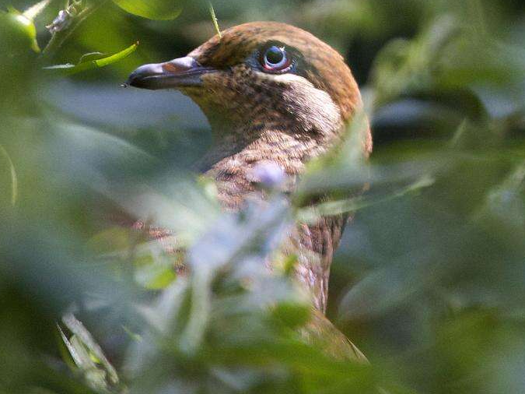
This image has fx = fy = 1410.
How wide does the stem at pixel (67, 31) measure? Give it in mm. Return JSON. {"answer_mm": 2}
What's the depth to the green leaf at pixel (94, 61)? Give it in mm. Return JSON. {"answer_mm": 315}
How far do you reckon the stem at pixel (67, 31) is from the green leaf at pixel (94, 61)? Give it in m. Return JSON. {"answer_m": 0.009}
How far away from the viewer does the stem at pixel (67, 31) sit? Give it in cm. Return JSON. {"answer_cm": 31.4}
